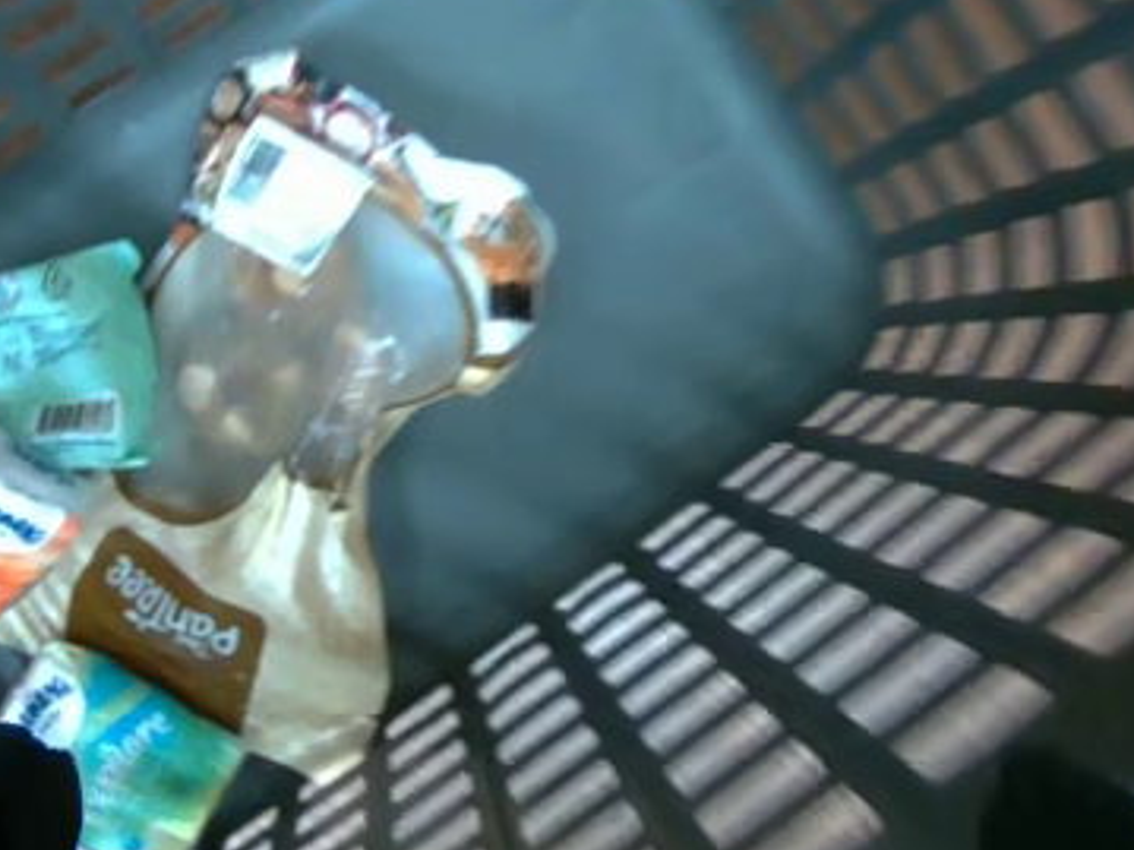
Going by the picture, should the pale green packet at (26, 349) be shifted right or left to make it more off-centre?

Left.

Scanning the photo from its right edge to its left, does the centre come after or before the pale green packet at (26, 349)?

Before.

